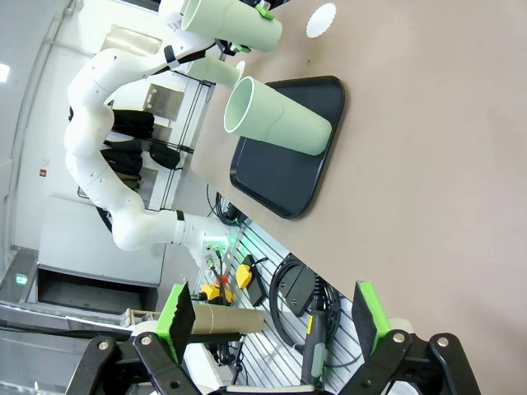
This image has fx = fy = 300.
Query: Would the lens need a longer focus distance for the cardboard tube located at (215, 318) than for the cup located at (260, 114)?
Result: Yes
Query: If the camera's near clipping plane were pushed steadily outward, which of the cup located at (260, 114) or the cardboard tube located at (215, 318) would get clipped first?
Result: The cup
